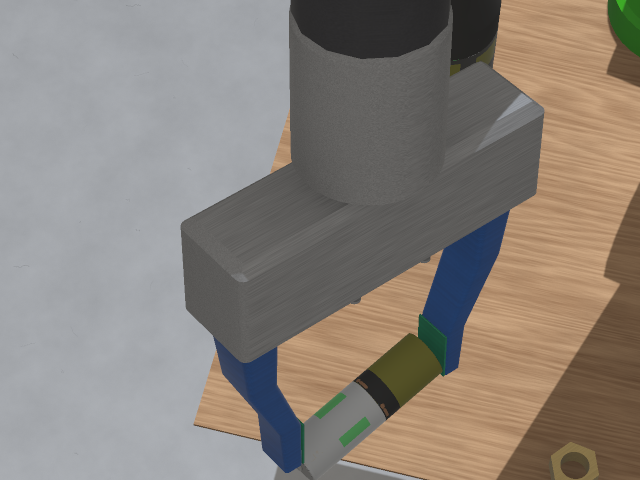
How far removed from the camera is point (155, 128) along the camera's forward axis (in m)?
2.45

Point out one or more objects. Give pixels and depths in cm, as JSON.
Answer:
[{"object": "nut", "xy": [573, 455], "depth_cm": 125.5}]

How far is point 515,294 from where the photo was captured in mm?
1314

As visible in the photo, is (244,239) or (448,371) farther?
(448,371)

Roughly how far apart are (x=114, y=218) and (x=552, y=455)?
1.21 metres

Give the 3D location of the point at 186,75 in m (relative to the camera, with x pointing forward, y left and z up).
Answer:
(2.486, 0.153, 0.189)

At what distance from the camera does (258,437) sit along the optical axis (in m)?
1.27

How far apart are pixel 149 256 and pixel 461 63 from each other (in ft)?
3.78

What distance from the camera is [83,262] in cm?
237.1

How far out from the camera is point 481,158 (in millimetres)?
796

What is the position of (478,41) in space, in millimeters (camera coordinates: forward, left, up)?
(1248, -91, 114)

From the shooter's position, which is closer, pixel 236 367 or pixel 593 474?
pixel 236 367

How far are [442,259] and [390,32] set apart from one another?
181mm

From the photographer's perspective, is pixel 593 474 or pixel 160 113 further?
pixel 160 113

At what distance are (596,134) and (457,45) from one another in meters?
0.16

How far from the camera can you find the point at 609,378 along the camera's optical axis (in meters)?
1.29

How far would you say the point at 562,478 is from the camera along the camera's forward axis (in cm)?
124.2

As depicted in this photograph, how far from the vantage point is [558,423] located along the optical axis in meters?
1.27
